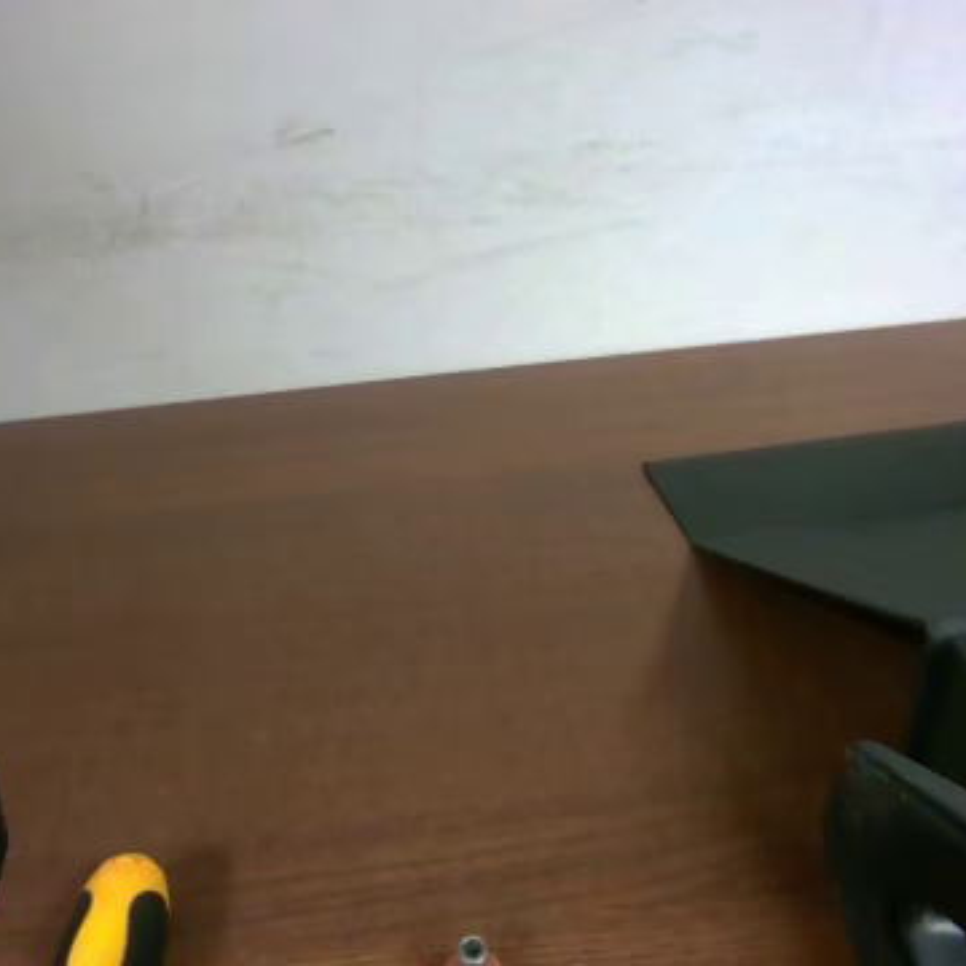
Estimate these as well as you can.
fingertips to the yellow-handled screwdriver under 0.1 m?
No.
